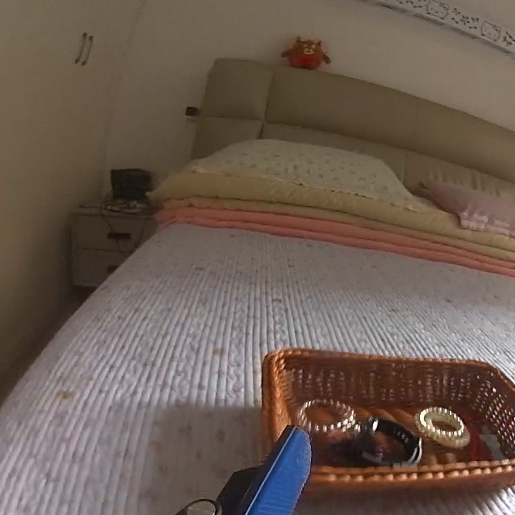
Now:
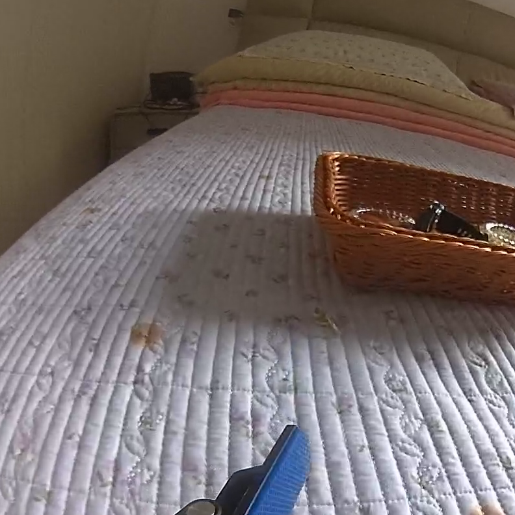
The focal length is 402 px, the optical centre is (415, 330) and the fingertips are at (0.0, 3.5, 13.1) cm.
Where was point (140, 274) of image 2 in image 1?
[124, 489]
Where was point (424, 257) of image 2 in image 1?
[362, 484]
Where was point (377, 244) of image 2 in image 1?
[317, 485]
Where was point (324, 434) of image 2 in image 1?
out of view
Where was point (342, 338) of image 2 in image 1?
out of view
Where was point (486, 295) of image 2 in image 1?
[419, 492]
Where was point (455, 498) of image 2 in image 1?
out of view
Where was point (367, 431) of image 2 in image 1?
out of view
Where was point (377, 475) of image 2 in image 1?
out of view
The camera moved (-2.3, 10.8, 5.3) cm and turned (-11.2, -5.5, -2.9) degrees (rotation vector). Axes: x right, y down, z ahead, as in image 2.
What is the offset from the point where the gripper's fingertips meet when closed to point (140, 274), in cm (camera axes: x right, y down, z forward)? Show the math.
In image 1: (124, 489)
Lens distortion: too large to triangulate
Depth: about 23.5 cm
Right of the camera: about -19.6 cm
Down from the camera: about -4.0 cm
Offset = (right, down, depth) - fingertips = (-19.6, -4.0, 23.5) - (0.0, 3.5, 13.1) = (-19.6, -7.5, 10.4) cm
Between the fingers? no
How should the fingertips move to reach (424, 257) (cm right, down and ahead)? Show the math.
In image 1: (362, 484)
Lens distortion: too large to triangulate
Depth: about 26.0 cm
Right of the camera = (x - centre x) * depth / focal length = (424 - 415) * 26.0 / 402 = 0.6 cm
Down from the camera = (y - centre y) * depth / focal length = (257 - 330) * 26.0 / 402 = -4.7 cm
Offset = (right, down, depth) - fingertips = (0.6, -4.7, 26.0) - (0.0, 3.5, 13.1) = (0.6, -8.2, 12.9) cm
Between the fingers? no
